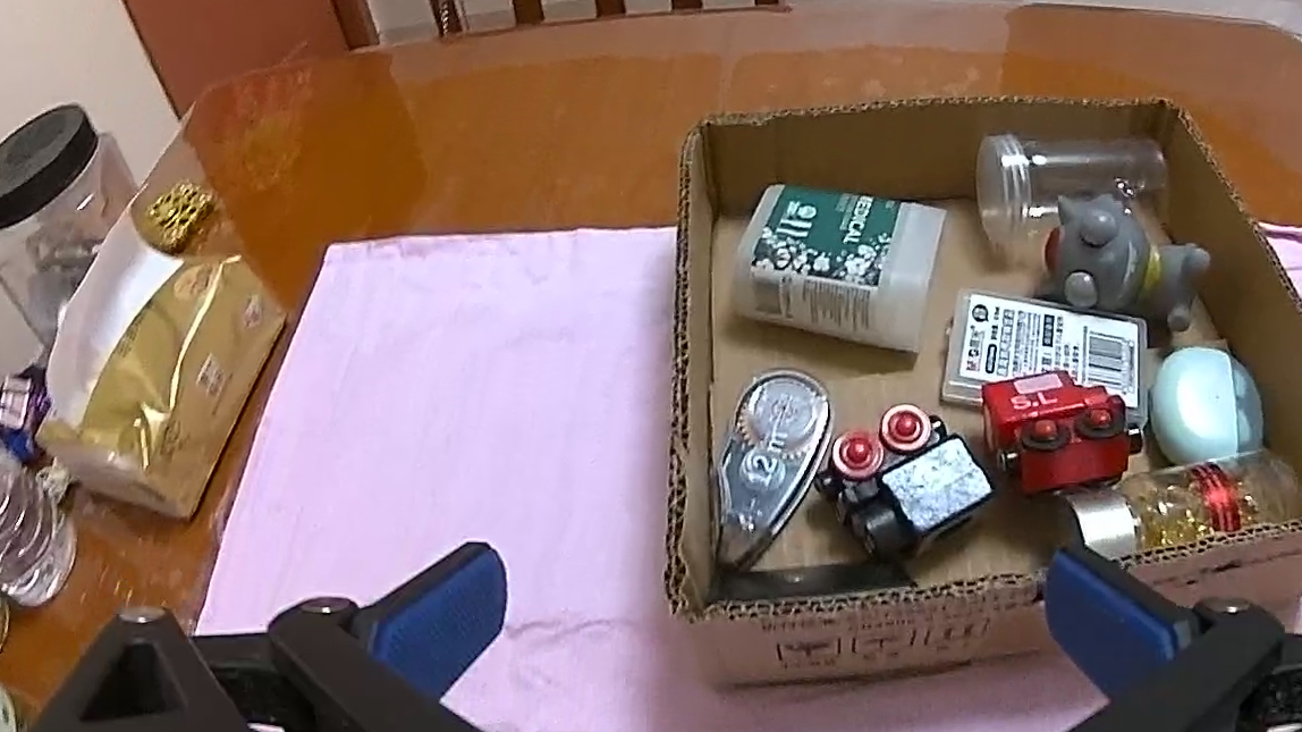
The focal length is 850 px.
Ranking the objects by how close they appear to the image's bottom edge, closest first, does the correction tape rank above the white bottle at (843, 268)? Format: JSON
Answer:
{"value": "yes"}
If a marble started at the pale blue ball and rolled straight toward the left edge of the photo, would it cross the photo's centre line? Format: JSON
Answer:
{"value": "yes"}
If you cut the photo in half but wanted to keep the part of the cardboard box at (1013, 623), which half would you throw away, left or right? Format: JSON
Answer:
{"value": "left"}
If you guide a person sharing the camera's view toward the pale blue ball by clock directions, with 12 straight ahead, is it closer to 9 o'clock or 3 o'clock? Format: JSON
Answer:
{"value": "3 o'clock"}
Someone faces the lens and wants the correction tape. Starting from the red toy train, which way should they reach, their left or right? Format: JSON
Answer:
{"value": "right"}
